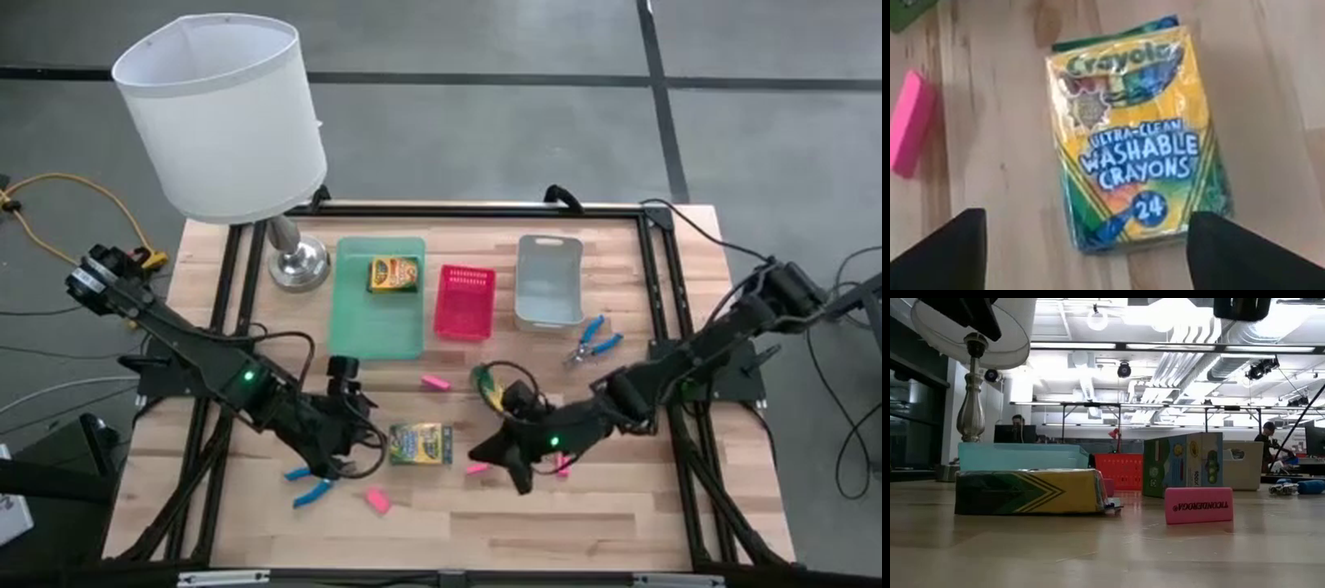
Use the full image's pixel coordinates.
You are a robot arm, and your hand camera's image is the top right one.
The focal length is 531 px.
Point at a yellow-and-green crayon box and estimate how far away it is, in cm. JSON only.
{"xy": [1137, 130], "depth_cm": 24.3}
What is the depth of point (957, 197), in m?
0.286
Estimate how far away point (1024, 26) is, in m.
0.308
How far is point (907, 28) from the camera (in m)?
0.325
